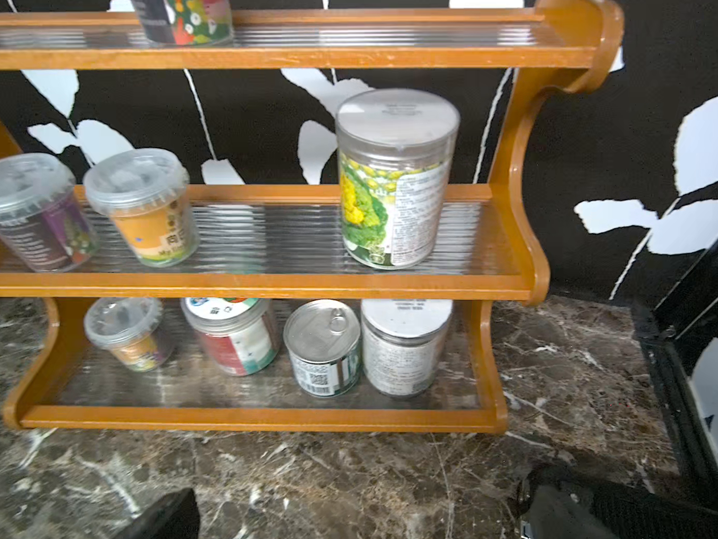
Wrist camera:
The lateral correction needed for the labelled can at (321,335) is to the left.
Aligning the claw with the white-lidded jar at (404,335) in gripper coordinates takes 3.5 centimeters right and 6.4 centimeters down.
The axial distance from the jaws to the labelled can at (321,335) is 23.0 centimeters.
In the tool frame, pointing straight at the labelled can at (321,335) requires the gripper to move down.
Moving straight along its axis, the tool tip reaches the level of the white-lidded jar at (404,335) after 19.0 centimeters.
